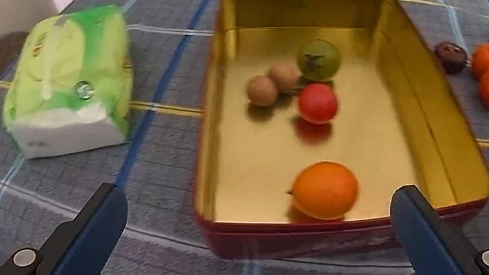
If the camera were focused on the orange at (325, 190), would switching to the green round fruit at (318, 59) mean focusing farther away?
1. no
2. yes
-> 2
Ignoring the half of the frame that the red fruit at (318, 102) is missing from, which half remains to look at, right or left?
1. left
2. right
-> 2
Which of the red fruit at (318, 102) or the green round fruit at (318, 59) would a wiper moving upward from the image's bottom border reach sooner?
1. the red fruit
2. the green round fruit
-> 1
